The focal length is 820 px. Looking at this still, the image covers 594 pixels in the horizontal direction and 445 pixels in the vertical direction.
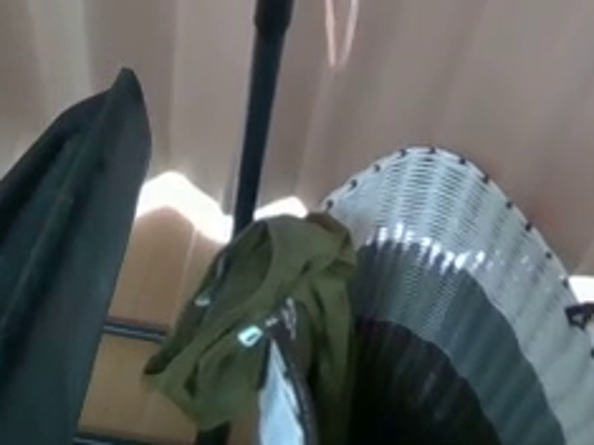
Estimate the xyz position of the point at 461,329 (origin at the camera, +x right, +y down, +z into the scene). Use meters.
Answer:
(0.194, 0.125, 0.952)

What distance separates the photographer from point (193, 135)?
1.179 meters

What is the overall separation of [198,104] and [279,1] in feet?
1.936

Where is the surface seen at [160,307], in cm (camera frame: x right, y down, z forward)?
(-17.8, 11.2, 114.6)

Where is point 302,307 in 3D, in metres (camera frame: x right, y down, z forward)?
(0.007, 0.069, 0.688)

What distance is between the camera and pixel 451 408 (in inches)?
40.32

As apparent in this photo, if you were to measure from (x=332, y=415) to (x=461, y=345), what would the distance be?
245mm

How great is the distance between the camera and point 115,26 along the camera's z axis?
1.002m

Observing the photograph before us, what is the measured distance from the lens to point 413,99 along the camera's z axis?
3.501 ft

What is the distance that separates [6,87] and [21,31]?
0.101 m

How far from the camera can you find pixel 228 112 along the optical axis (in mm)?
1131

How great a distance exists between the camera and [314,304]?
70.4 cm

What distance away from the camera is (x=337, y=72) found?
3.428 ft

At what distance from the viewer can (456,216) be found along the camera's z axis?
871 millimetres

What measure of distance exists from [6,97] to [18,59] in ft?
0.236

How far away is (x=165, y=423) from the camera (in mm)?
1077

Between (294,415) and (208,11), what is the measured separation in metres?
0.524
